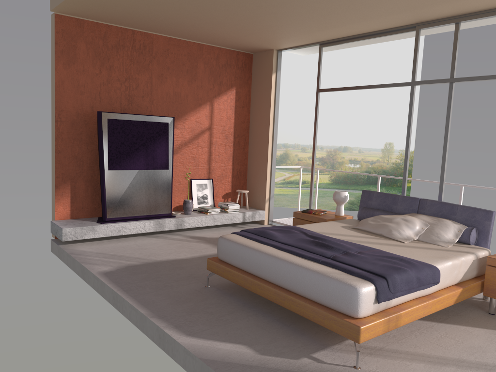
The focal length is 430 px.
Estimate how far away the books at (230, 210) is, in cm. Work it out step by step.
Edges: (220, 210), (239, 210)
Real size ≈ 33.2 cm
Apparent size = 239 - 220 = 19 px
Depth = focal length · real size / apparent size = 430 · 33.2 / 19 = 751.4 cm
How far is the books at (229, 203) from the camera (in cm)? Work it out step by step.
Edges: (218, 204), (239, 204)
Real size ≈ 37.5 cm
Apparent size = 239 - 218 = 21 px
Depth = focal length · real size / apparent size = 430 · 37.5 / 21 = 767.9 cm
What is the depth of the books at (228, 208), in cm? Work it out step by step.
Edges: (220, 208), (239, 207)
Real size ≈ 33.4 cm
Apparent size = √((239 - 220)² + (208 - 207)²) = 19 px
Depth = focal length · real size / apparent size = 430 · 33.4 / 19 = 755.9 cm
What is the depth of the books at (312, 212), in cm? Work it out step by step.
Edges: (301, 211), (326, 212)
Real size ≈ 36.3 cm
Apparent size = √((326 - 301)² + (212 - 211)²) = 25 px
Depth = focal length · real size / apparent size = 430 · 36.3 / 25 = 624.4 cm
